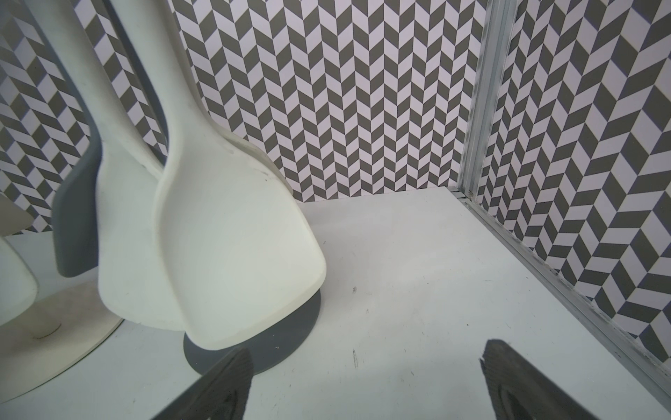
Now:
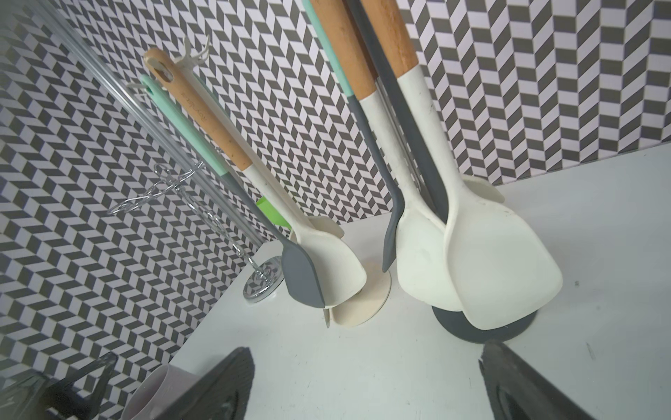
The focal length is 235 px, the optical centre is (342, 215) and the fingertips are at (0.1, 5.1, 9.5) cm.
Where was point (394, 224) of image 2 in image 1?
[90, 179]
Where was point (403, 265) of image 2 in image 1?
[110, 260]
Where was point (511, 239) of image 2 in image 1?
[266, 207]
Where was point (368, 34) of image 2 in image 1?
out of view
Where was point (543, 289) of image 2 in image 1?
[303, 283]
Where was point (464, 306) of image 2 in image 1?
[187, 314]
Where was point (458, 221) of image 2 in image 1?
[184, 164]
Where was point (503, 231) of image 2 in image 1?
[255, 195]
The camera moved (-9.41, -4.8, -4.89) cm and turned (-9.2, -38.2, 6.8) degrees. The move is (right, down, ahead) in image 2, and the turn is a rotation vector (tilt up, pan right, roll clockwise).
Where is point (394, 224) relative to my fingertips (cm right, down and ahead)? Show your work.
Match in image 1: (90, 179)
Lens distortion: small
Corrected for the turn = (90, 179) rotated by (9.2, 38.2, -6.8) degrees = (300, 170)
Disparity in x = 300 - 394 = -94 px
Pixels from centre = 300 - 342 = -42 px
Depth = (focal length · move right - pixels from centre · move ahead) / disparity = (235 · (-9.41) - (-42) · (-4.89)) / (-94) = (-2211.35 - 205.38) / (-94) = -2416.73 / (-94) = 25.7 cm
Right of the camera = (x - centre x) · depth / focal length = (394 - 342) · 25.7 / 235 = 5.7 cm
Down from the camera = (y - centre y) · depth / focal length = (224 - 215) · 25.7 / 235 = 1.0 cm
Offset = (right, down, depth) - fingertips = (5.7, 1.0, 25.7) - (0.1, 5.1, 9.5) = (5.6, -4.1, 16.2) cm
Between the fingers? no
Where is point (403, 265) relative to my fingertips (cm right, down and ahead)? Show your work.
Match in image 1: (110, 260)
Lens distortion: small
Corrected for the turn = (110, 260) rotated by (9.2, 38.2, -6.8) degrees = (320, 225)
Disparity in x = 320 - 403 = -83 px
Pixels from centre = 320 - 342 = -22 px
Depth = (focal length · move right - pixels from centre · move ahead) / disparity = (235 · (-9.41) - (-22) · (-4.89)) / (-83) = (-2211.35 - 107.58) / (-83) = -2318.93 / (-83) = 27.9 cm
Right of the camera ≈ 7.2 cm
Down from the camera ≈ 5.4 cm
Offset = (right, down, depth) - fingertips = (7.2, 5.4, 27.9) - (0.1, 5.1, 9.5) = (7.1, 0.3, 18.4) cm
Between the fingers? no
